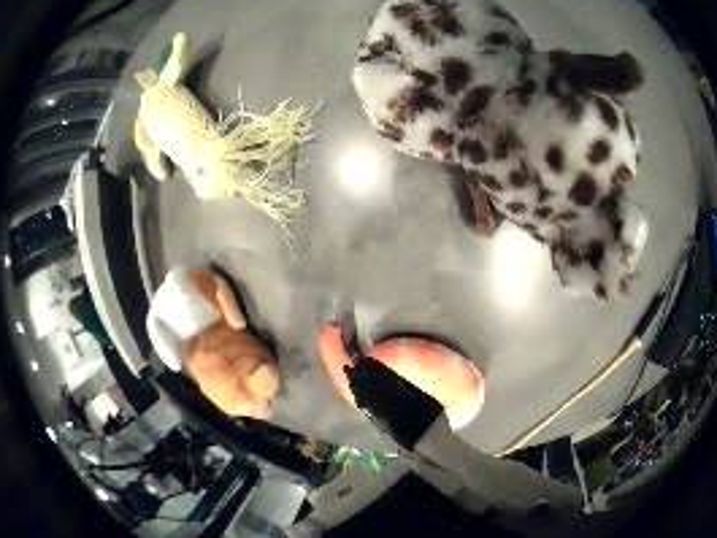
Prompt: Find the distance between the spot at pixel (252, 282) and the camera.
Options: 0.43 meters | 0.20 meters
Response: 0.20 meters

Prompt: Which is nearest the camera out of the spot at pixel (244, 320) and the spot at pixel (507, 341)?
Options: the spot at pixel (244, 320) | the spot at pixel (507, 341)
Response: the spot at pixel (507, 341)

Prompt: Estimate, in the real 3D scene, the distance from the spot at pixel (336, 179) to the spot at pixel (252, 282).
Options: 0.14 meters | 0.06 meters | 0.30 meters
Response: 0.14 meters

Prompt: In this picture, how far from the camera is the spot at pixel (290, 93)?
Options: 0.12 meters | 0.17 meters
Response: 0.12 meters

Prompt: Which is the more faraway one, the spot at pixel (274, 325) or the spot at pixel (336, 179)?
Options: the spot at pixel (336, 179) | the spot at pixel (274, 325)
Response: the spot at pixel (274, 325)

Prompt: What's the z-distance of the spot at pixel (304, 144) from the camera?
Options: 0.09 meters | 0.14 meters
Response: 0.14 meters

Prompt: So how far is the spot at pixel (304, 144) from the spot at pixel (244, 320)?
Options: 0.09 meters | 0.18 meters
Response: 0.18 meters

